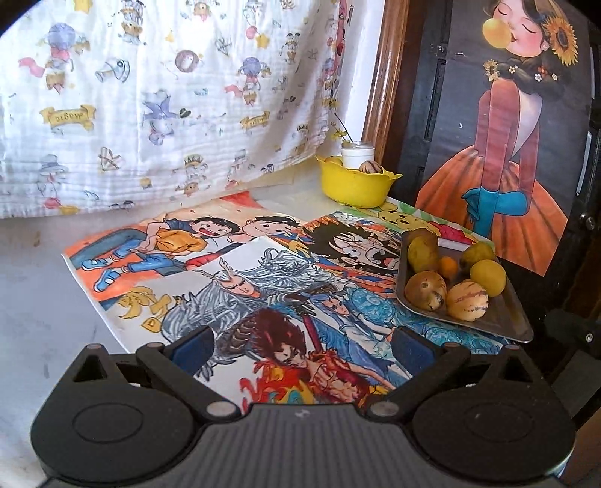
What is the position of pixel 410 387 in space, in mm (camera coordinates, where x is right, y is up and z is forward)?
(30, -35, 67)

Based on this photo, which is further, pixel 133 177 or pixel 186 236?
pixel 186 236

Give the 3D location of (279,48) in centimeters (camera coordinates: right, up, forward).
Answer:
(-4.0, 36.9, 38.0)

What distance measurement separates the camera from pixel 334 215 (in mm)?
581

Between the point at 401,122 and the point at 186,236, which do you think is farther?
the point at 401,122

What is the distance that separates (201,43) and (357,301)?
39.6 centimetres

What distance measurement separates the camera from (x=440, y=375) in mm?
71

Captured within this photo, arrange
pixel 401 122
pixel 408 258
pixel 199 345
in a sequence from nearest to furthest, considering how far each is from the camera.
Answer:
pixel 199 345, pixel 408 258, pixel 401 122

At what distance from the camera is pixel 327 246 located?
1.419 feet

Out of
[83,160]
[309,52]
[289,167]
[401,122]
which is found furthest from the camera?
[401,122]

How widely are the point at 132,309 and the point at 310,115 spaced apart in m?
0.541

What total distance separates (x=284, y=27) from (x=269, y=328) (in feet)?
1.602

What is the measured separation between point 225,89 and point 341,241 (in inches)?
12.08

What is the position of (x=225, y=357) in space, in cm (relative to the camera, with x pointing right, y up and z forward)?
(-5.6, -7.0, 18.9)

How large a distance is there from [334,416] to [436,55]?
3.609 ft

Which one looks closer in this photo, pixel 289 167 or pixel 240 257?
pixel 240 257

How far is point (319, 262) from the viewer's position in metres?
0.374

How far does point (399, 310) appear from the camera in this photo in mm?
307

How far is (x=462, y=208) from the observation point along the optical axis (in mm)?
860

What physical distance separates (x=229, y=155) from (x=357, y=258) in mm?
262

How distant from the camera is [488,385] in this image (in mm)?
59

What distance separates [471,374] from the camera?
0.078 m

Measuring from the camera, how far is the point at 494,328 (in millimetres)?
275
